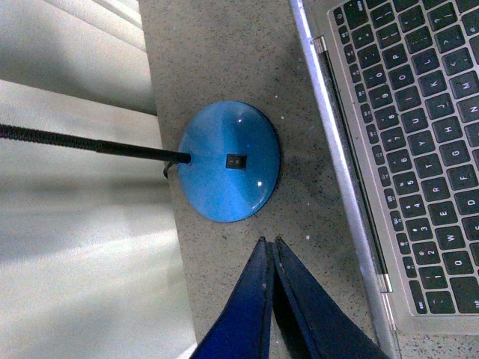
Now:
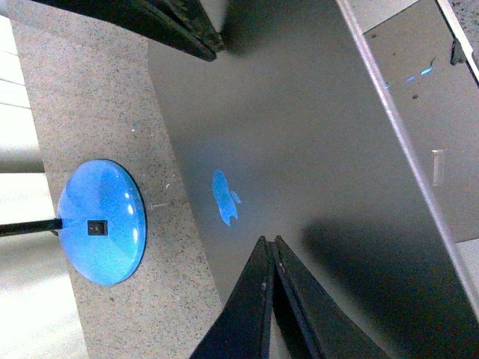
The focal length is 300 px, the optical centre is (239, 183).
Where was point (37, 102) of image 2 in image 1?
[156, 45]
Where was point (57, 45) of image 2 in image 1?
out of view
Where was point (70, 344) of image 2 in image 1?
[167, 278]
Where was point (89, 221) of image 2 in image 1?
[229, 154]
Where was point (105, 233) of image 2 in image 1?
[244, 168]
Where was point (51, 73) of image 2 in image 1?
[178, 17]
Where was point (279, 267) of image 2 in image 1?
on the gripper
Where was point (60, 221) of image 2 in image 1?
[187, 155]
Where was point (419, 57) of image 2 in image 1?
out of view
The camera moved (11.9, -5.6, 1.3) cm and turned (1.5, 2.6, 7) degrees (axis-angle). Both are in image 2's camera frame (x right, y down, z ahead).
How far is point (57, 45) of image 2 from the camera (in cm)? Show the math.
In image 1: out of view, so can't triangulate
Estimated depth ≈ 37.4 cm
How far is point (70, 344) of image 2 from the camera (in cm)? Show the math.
In image 1: (167, 278)
Lens distortion: small
With the camera's turn undone = (167, 278) rotated by (-1.5, -2.6, -7) degrees = (165, 297)
Parallax in x = 165 − 70 = 95 px
Pixels from centre = 165 − 239 = -74 px
Depth = (focal length × move right − pixels from centre × move ahead) ÷ parallax = (300 × 11.9 − (-74) × 1.3) ÷ 95 = (3570 − (-96.2)) ÷ 95 = 3666.2 ÷ 95 = 38.6 cm
